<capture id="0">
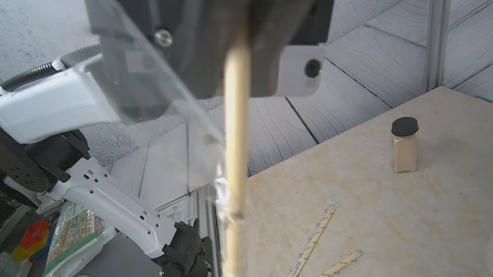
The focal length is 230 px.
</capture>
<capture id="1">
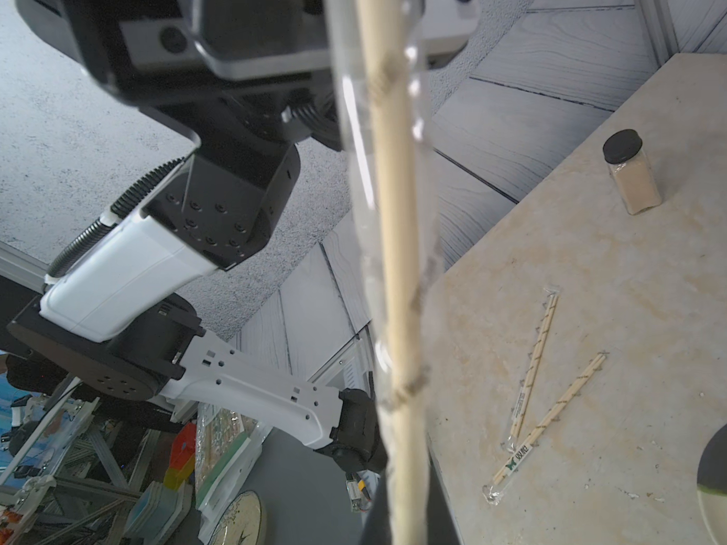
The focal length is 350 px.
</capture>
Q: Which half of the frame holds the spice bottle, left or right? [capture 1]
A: right
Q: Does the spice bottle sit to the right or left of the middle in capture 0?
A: right
